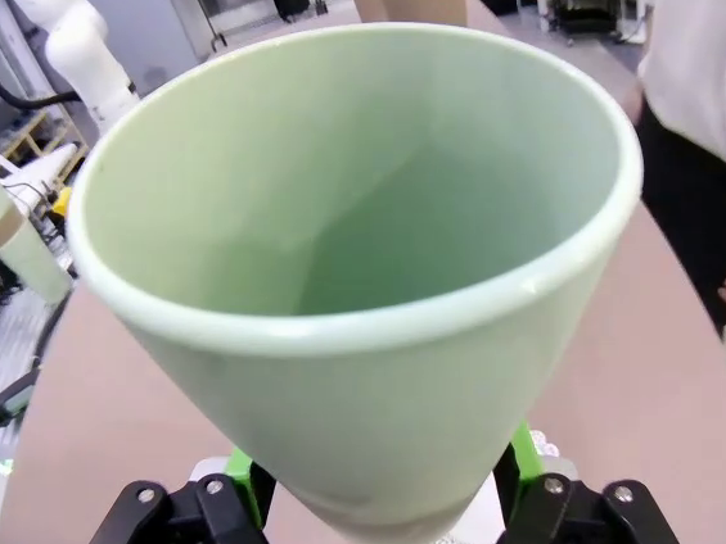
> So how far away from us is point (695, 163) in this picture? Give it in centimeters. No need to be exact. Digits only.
48
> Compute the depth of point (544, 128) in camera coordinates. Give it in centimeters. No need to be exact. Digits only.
8
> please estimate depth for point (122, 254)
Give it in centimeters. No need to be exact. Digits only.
7
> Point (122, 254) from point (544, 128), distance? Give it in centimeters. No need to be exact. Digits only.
8
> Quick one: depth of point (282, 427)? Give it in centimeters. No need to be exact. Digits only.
6
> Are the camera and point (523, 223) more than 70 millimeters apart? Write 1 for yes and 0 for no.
1
